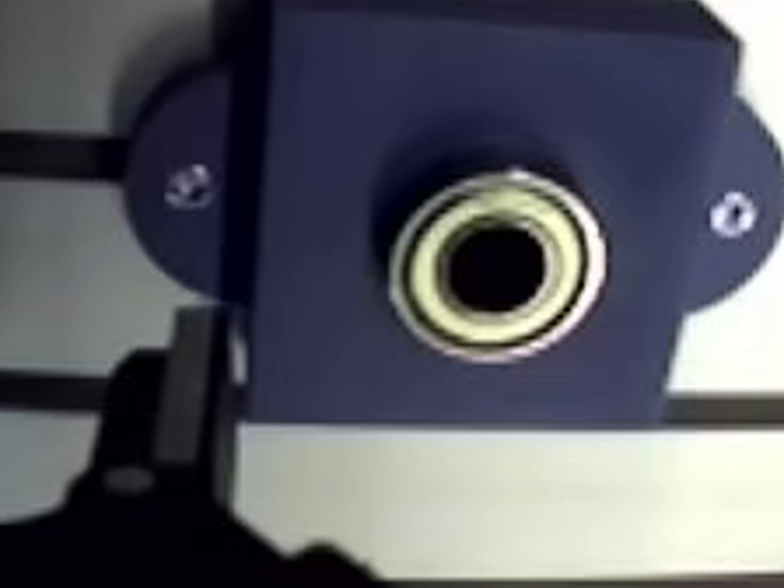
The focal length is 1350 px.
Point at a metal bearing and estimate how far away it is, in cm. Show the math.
Pixel: (495, 267)
Edges: (394, 284), (604, 249)
Apparent size = √((604 - 394)² + (284 - 249)²) = 213 px
True size ≈ 3.4 cm
Depth = focal length × true size / apparent size = 1350 × 3.4 / 213 = 21.5 cm
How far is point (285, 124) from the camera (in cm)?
20.5
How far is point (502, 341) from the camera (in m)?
0.21
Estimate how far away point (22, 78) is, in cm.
22.7
